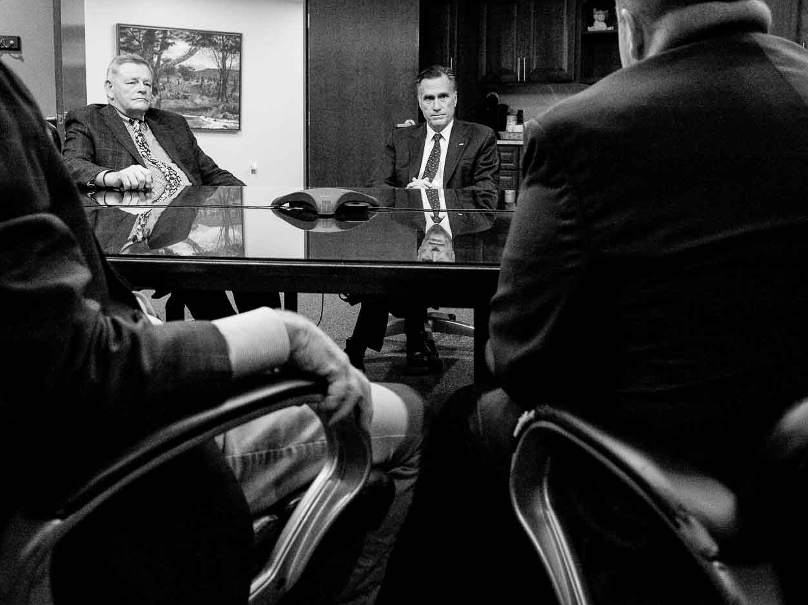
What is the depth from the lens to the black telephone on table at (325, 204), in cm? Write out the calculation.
Opposite edges: (273, 201), (379, 207)
Physical span across the line of sight ≈ 29.3 cm
Apparent span = sqrt((379 - 273)^2 + (207 - 201)^2) = 106 px
Focal length ≈ 720 px
Depth = focal length * physical span / apparent span = 720 * 29.3 / 106 = 199.0 cm
